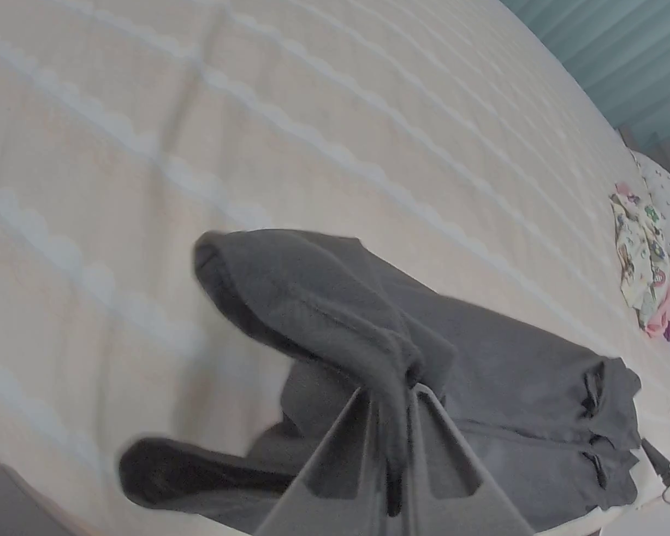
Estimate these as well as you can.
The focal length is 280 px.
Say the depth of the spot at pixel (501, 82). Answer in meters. The depth is 0.363 m.
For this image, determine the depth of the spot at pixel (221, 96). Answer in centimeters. The spot at pixel (221, 96) sits about 18.0 cm away.
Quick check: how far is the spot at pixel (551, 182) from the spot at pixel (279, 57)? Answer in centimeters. Around 39.8 cm, point to point.
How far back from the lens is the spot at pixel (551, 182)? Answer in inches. It's 13.1 in away.
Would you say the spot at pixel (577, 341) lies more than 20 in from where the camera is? No
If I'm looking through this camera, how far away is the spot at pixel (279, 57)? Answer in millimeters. 207 mm.
